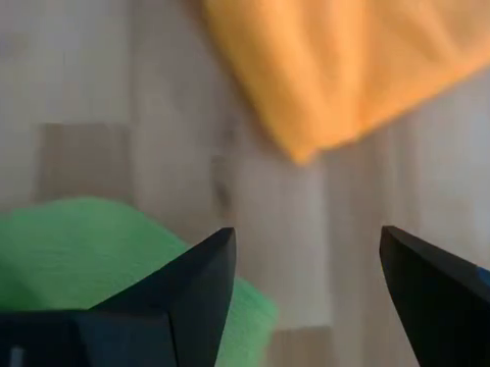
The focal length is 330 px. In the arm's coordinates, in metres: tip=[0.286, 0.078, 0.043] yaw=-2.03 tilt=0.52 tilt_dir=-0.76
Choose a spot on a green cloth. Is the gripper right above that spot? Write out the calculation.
Green cloth: at (60, 259)
Spot straight below the gripper: (282, 236)
Offset right in the image ≈ -0.089 m
Offset up in the image ≈ -0.009 m
Image right, in the arm's axes = (cos(yaw), sin(yaw)) = (cos(-2.03), sin(-2.03)) = (-0.443, -0.896)
Image up, in the arm's axes = (-sin(yaw), cos(yaw)) = (0.896, -0.443)
Move = offset right · image right + offset up · image up = -0.089 · (-0.443, -0.896) + (-0.009) · (0.896, -0.443) = (0.031, 0.084) m
Goal = tip + move = (0.286, 0.078) + (0.031, 0.084) = (0.317, 0.162) m
Distance to move = √(0.031² + 0.084²) = 0.090 m
Lined up (within 0.02 m)? 0.090 ≥ 0.02, so no
